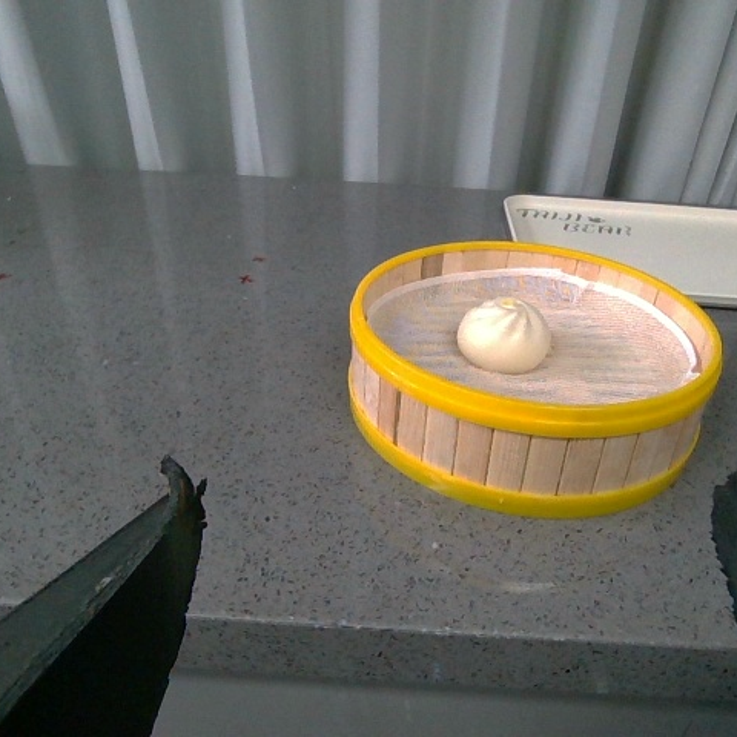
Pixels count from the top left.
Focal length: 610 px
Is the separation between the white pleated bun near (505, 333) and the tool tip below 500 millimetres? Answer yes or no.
yes
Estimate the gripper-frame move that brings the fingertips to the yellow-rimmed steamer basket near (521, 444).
right 51 millimetres, down 106 millimetres, forward 161 millimetres
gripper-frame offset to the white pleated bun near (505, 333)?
right 57 millimetres, down 92 millimetres, forward 255 millimetres
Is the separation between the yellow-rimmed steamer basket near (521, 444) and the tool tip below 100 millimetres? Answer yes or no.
no
